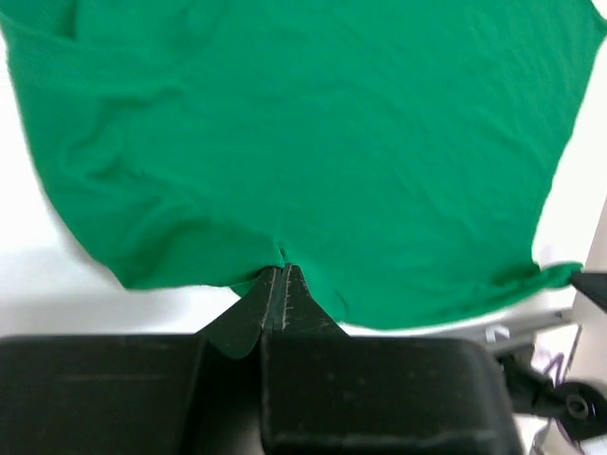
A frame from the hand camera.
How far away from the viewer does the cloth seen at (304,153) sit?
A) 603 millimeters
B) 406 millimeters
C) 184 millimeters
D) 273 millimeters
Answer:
D
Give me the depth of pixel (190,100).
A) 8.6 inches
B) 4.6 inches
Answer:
A
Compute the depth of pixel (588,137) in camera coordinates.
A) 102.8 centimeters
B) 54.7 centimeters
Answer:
B
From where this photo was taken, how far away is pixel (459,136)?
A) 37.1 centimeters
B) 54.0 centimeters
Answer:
A
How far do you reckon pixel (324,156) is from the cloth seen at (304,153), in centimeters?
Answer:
1.9 centimeters.
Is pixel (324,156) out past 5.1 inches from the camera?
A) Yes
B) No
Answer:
A
